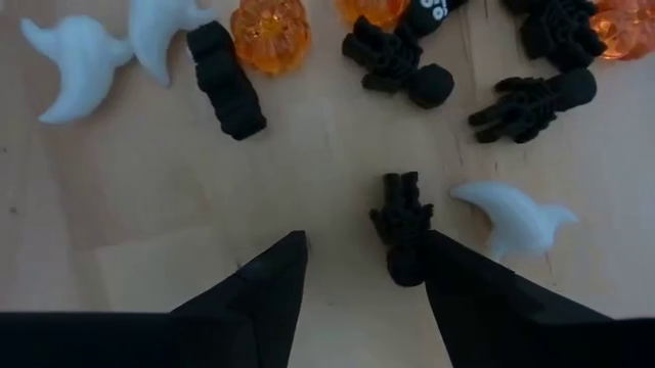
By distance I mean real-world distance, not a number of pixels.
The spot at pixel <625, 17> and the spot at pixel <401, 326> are 0.12 m apart.
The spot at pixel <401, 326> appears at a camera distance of 0.11 m.
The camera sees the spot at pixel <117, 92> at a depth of 0.10 m.
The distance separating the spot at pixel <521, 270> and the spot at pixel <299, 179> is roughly 0.08 m.
